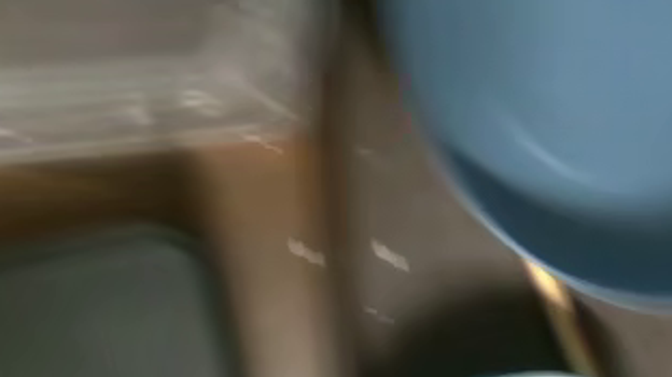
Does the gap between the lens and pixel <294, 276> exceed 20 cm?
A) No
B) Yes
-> B)
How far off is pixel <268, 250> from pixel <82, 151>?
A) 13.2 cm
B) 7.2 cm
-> B)
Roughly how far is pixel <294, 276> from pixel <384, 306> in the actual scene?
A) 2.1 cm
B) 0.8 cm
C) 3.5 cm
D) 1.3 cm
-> C)
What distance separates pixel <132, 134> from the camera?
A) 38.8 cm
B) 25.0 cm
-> B)
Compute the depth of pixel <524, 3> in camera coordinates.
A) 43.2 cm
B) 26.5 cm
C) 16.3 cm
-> B)
